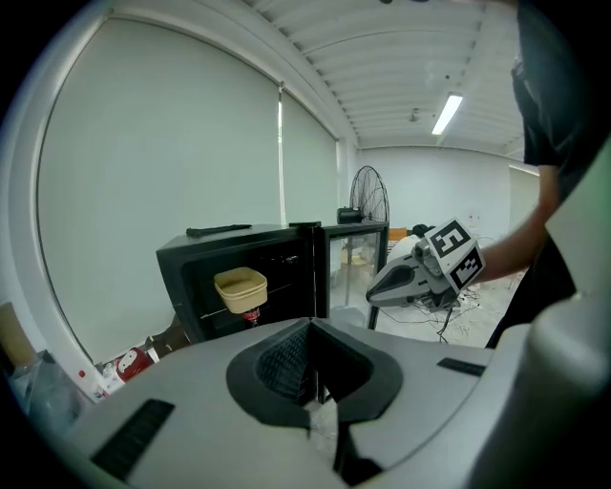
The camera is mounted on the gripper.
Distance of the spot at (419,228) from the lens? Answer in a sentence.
From where the picture was taken, the spot at (419,228) is about 5.1 feet away.
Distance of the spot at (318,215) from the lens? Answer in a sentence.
From where the picture was taken, the spot at (318,215) is about 7.5 feet away.
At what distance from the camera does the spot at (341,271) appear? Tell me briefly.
The spot at (341,271) is at a depth of 1.7 feet.
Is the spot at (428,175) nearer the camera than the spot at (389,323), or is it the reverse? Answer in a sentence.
Of the spot at (428,175) and the spot at (389,323), the shallower in depth is the spot at (389,323).
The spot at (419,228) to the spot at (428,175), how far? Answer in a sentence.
Measured point to point, the spot at (419,228) and the spot at (428,175) are 8.3 feet apart.
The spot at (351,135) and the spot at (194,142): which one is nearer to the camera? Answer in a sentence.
Between the spot at (351,135) and the spot at (194,142), the one that comes first in depth is the spot at (194,142).
